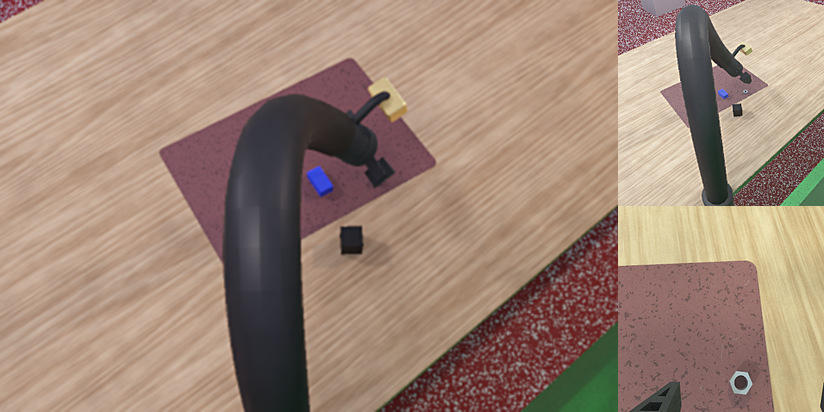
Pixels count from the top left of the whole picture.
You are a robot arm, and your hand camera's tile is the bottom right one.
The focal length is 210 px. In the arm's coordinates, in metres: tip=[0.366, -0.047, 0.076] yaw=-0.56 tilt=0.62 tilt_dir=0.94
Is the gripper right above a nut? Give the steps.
Nut: at (746, 387)
Where the gripper would land if it went straight down: (737, 381)
Gap right in the picture ≈ 0.007 m
Gap up in the picture ≈ -0.004 m
Picture right, in the arm's axes = (cos(yaw), sin(yaw)) = (cos(-0.56), sin(-0.56)) = (0.847, -0.531)
Picture up, in the arm's axes = (-sin(yaw), cos(yaw)) = (0.531, 0.847)
Move = gap right · picture right + gap up · picture up = 0.007 · (0.847, -0.531) + (-0.004) · (0.531, 0.847) = (0.004, -0.007) m
Target = tip + move = (0.366, -0.047) + (0.004, -0.007) = (0.370, -0.054) m
Distance to move = √(0.004² + (-0.007)²) = 0.008 m
Lined up (within 0.02 m)? 0.008 < 0.02, so yes
